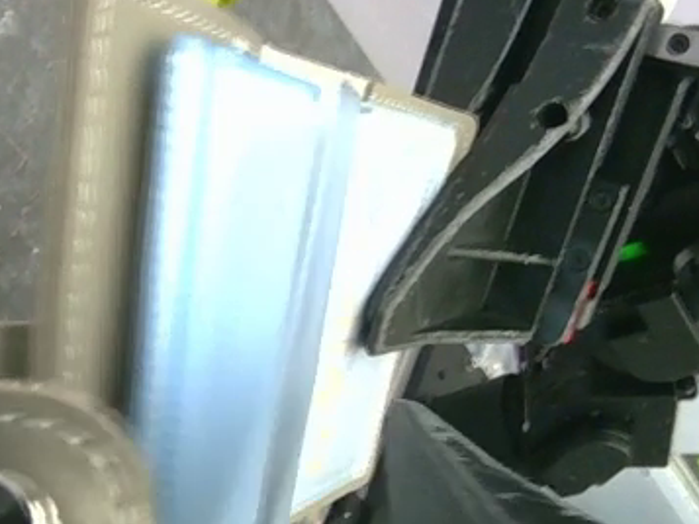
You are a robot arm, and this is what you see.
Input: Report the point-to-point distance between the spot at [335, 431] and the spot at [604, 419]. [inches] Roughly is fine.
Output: 10 inches
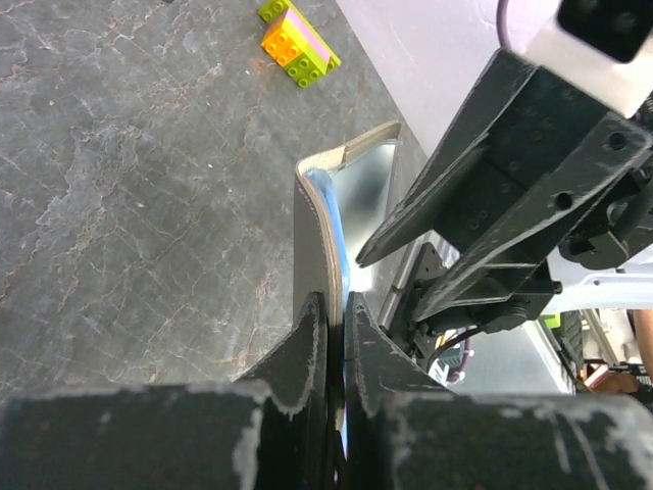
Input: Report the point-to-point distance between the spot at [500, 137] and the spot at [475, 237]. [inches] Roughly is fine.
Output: 2 inches
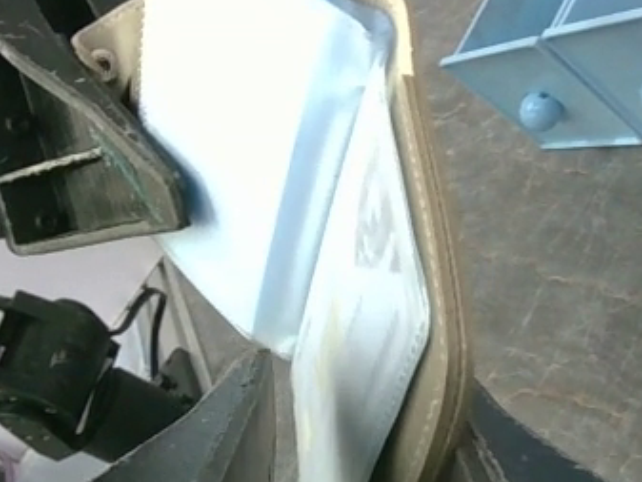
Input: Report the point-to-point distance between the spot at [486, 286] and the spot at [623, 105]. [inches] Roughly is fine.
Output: 4 inches
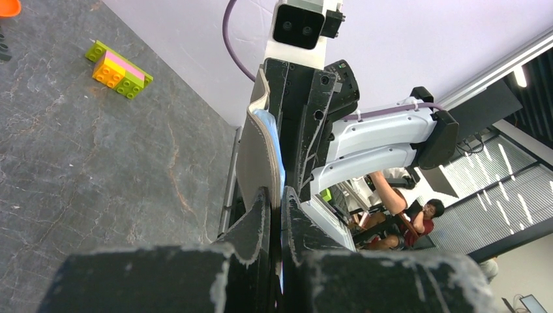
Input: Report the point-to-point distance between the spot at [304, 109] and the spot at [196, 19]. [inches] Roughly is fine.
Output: 20 inches
